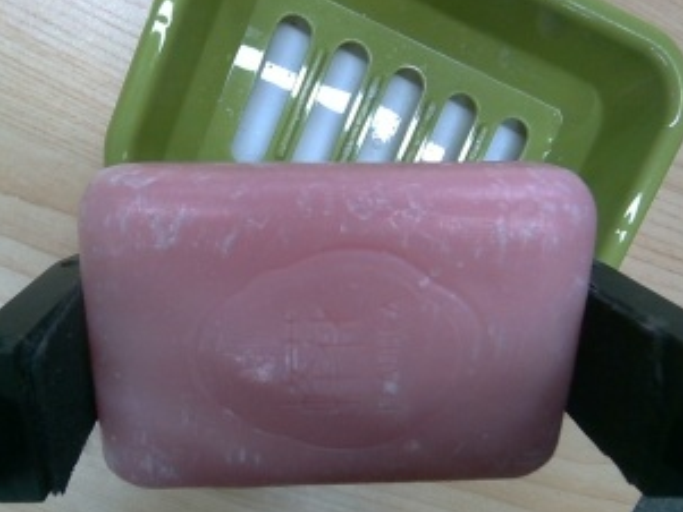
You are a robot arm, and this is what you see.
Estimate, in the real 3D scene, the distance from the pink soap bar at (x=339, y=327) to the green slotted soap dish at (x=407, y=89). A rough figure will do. about 10 centimetres
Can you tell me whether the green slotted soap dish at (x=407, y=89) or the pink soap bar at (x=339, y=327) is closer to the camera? the pink soap bar
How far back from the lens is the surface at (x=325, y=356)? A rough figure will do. about 7 centimetres
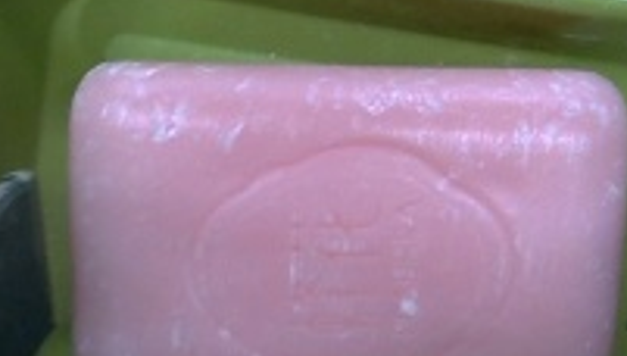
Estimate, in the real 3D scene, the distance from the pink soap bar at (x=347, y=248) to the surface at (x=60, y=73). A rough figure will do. about 7 centimetres
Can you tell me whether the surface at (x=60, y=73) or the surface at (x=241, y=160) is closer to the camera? the surface at (x=241, y=160)
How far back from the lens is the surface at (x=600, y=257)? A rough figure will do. about 7 centimetres
